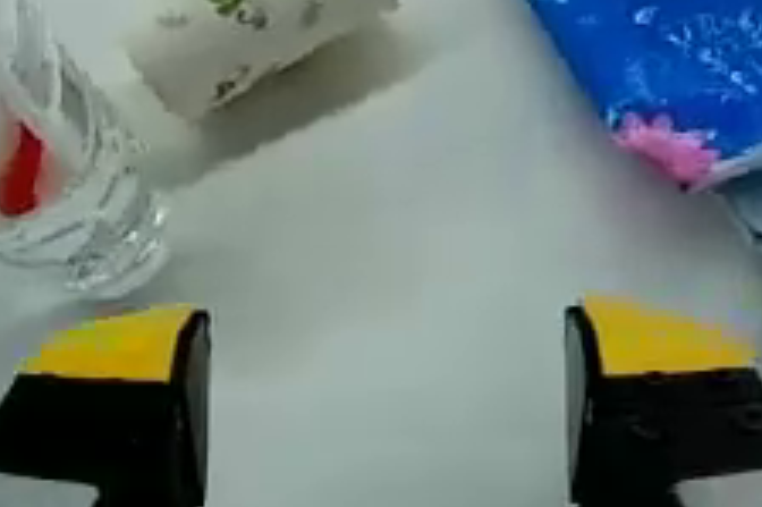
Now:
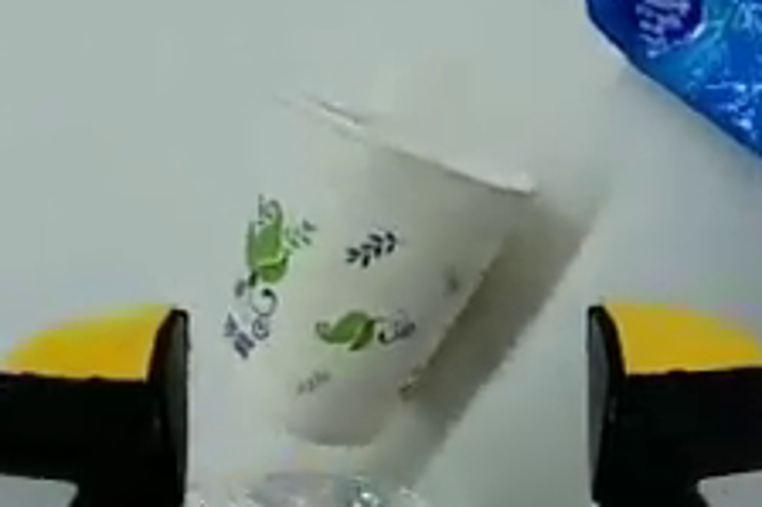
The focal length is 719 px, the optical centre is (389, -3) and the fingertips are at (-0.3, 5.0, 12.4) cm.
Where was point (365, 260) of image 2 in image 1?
out of view
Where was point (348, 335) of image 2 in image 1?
out of view
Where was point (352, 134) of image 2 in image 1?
out of view
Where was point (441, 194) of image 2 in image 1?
out of view
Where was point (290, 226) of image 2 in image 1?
out of view
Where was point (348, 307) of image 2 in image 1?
out of view
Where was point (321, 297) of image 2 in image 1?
out of view
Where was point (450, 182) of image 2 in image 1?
out of view
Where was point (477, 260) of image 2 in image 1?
[336, 20]
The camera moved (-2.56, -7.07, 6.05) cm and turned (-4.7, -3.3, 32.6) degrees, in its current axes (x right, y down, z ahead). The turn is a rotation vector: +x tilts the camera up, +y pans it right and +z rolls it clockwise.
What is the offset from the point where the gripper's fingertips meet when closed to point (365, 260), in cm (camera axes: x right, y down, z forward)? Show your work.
In image 1: out of view, so can't triangulate
Depth by eye ≈ 15.4 cm
Right of the camera ≈ -0.5 cm
Down from the camera ≈ 5.9 cm
From the fingertips = (right, down, depth) - fingertips = (-0.5, 5.9, 15.4) - (-0.3, 5.0, 12.4) = (-0.2, 0.9, 3.0) cm
Would the fingertips close on that exact spot? no
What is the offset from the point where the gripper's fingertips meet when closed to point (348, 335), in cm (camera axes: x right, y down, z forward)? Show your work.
In image 1: out of view, so can't triangulate
Depth by eye ≈ 15.4 cm
Right of the camera ≈ -0.9 cm
Down from the camera ≈ 7.8 cm
From the fingertips = (right, down, depth) - fingertips = (-0.9, 7.8, 15.4) - (-0.3, 5.0, 12.4) = (-0.6, 2.8, 3.0) cm
Would the fingertips close on that exact spot? no
